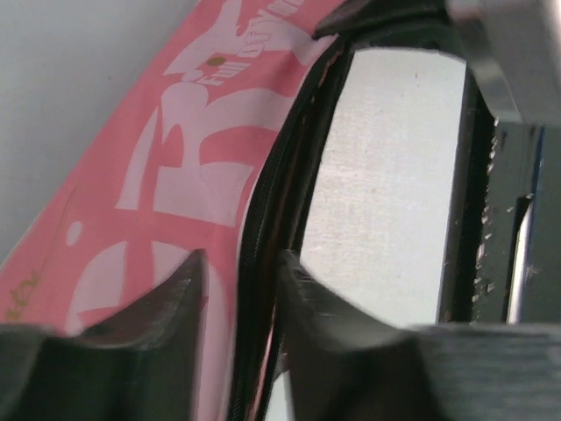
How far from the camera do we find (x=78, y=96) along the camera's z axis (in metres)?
0.28

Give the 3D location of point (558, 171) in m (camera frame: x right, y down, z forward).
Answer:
(0.296, -0.042, 0.430)

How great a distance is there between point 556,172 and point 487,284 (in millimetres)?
144

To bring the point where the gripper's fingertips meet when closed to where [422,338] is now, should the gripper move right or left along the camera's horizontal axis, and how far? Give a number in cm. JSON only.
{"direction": "right", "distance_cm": 2.8}

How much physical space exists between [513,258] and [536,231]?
0.04 meters

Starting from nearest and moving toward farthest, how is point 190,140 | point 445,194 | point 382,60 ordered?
point 190,140, point 382,60, point 445,194

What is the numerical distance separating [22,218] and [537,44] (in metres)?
0.31

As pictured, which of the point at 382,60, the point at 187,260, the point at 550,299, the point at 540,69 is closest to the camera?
the point at 540,69

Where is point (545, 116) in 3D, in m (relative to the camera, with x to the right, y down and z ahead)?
(0.069, -0.025, 0.105)

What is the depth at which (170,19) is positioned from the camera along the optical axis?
0.971 ft

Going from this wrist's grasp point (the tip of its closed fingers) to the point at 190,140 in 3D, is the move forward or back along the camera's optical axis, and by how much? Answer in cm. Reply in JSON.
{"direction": "forward", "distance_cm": 3.6}

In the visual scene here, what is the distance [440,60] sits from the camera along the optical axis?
38.2cm

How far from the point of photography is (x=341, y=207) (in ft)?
1.16

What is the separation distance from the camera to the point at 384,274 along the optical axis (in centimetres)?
37.0

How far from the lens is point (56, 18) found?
26.8 centimetres

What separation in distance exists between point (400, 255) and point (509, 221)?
13.4 cm

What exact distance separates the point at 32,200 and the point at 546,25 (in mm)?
306

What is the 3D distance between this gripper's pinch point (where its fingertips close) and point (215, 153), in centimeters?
5.6

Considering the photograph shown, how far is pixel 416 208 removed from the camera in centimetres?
37.9

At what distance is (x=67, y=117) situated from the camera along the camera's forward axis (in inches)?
10.77

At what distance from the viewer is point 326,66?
0.20 m

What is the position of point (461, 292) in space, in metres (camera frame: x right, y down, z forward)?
(0.184, 0.084, 0.404)

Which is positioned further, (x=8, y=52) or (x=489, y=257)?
(x=489, y=257)

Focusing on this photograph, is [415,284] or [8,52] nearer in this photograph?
[8,52]

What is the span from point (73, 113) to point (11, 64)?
0.05 m

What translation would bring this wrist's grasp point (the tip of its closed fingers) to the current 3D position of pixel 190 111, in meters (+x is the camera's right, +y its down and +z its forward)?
(-0.032, -0.070, 0.046)
